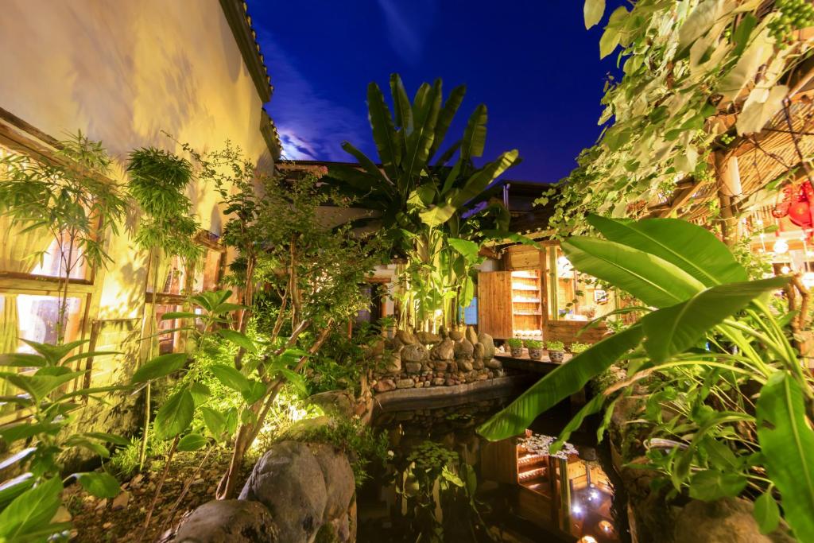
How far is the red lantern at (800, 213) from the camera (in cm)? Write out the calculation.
Endpoints: (802, 202), (802, 228)
Physical size ~ 20.6 cm
Apparent size = 228 - 202 = 26 px
Focal length ~ 290 px
Depth = focal length * physical size / apparent size = 290 * 20.6 / 26 = 229.8 cm
